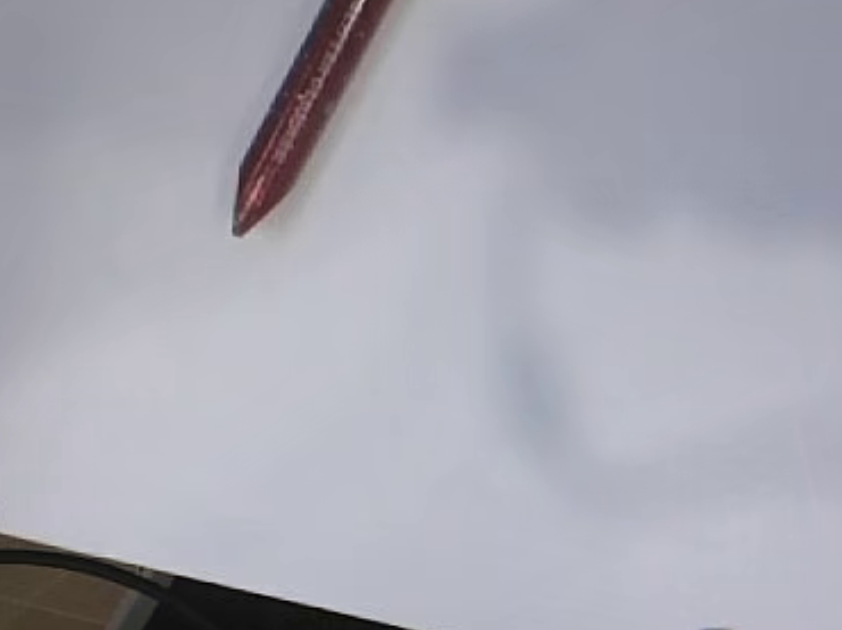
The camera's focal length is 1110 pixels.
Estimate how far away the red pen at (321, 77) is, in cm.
27.3
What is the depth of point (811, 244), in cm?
27.8
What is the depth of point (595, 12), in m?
0.279
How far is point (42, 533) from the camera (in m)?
0.344
